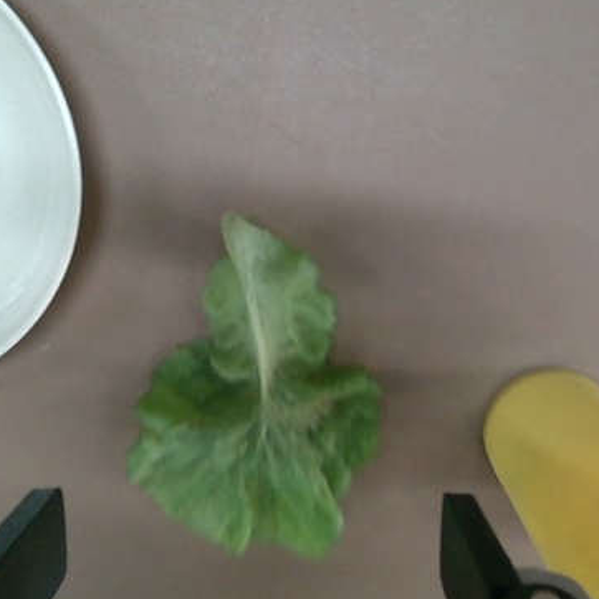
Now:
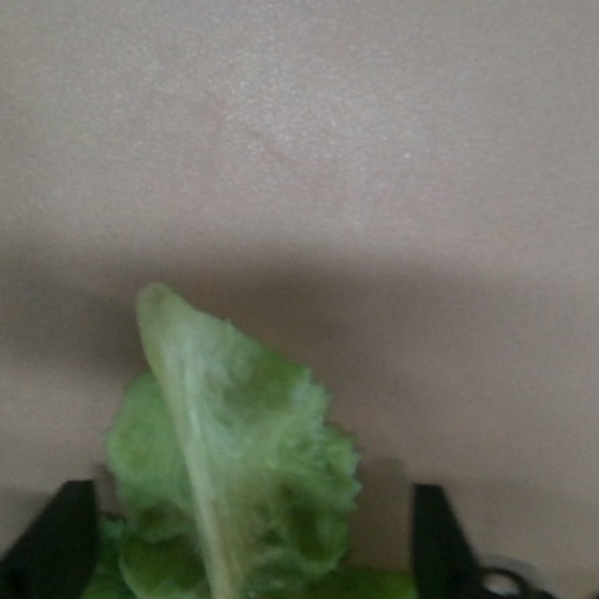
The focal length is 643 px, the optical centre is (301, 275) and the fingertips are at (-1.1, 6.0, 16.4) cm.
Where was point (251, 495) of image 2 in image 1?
[278, 319]
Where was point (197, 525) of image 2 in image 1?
[251, 334]
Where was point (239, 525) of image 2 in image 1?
[272, 334]
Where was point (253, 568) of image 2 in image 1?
[280, 357]
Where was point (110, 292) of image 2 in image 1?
[201, 215]
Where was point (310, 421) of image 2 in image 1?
[309, 282]
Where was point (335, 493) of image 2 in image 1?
[322, 321]
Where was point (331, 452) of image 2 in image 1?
[320, 300]
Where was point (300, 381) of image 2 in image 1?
[302, 260]
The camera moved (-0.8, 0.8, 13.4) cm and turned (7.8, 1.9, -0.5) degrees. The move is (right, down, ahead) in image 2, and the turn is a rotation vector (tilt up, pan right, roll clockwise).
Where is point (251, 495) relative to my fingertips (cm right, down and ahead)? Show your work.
In image 1: (278, 319)
Lens distortion: small
Corrected for the turn = (278, 319) rotated by (-7.8, -1.9, 0.5) degrees = (255, 408)
Disparity in y = 408 − 495 = -87 px
Pixels from centre = 408 − 275 = 133 px
Depth = (focal length × move down − pixels from centre × move ahead) ÷ disparity = (643 × 0.8 − 133 × 13.4) ÷ (-87) = (514.4 − 1782.2) ÷ (-87) = -1267.8 ÷ (-87) = 14.6 cm
Right of the camera = (x − centre x) × depth ÷ focal length = (251 − 301) × 14.6 ÷ 643 = -1.1 cm
Down from the camera = (y − centre y) × depth ÷ focal length = (495 − 275) × 14.6 ÷ 643 = 5.0 cm
Offset = (right, down, depth) − fingertips = (-1.1, 5.0, 14.6) − (-1.1, 6.0, 16.4) = (0.0, -1.0, -1.8) cm
Would the fingertips close on that exact spot? maybe
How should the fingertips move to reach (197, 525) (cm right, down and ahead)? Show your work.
In image 1: (251, 334)
Lens distortion: small
Corrected for the turn = (251, 334) rotated by (-7.8, -1.9, 0.5) degrees = (227, 424)
Disparity in y = 424 − 525 = -101 px
Pixels from centre = 424 − 275 = 149 px
Depth = (focal length × move down − pixels from centre × move ahead) ÷ disparity = (643 × 0.8 − 149 × 13.4) ÷ (-101) = (514.4 − 1996.6) ÷ (-101) = -1482.2 ÷ (-101) = 14.7 cm
Right of the camera = (x − centre x) × depth ÷ focal length = (197 − 301) × 14.7 ÷ 643 = -2.4 cm
Down from the camera = (y − centre y) × depth ÷ focal length = (525 − 275) × 14.7 ÷ 643 = 5.7 cm
Offset = (right, down, depth) − fingertips = (-2.4, 5.7, 14.7) − (-1.1, 6.0, 16.4) = (-1.3, -0.3, -1.7) cm
Would the fingertips close on that exact spot? yes
